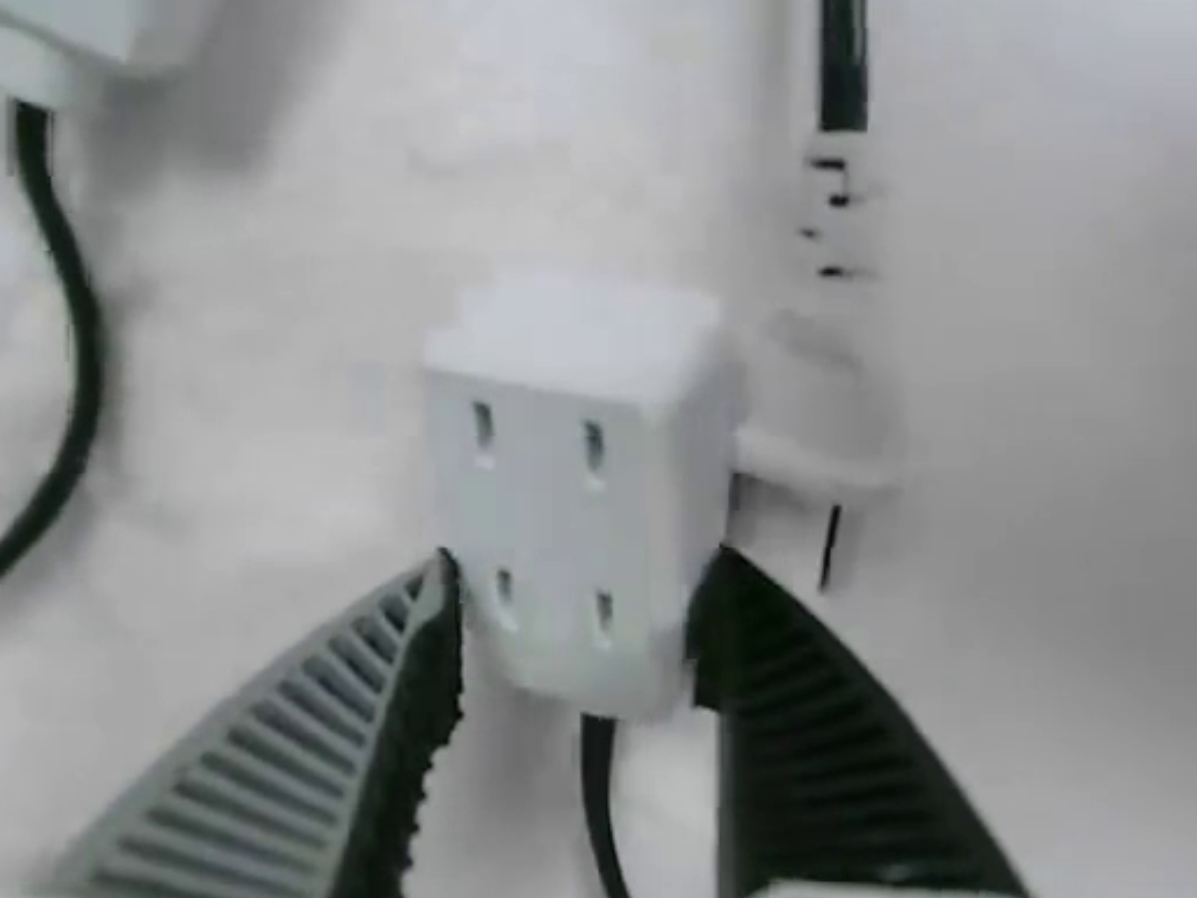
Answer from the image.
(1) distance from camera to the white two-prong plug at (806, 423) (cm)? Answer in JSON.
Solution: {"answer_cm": 12.0}
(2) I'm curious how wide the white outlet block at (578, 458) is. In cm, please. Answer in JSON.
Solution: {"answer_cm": 3.4}
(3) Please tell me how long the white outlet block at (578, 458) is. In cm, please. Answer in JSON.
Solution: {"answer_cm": 5.0}
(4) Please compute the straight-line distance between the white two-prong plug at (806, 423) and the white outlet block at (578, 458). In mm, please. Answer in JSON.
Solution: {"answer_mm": 28}
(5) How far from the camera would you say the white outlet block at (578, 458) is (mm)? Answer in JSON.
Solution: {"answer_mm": 111}
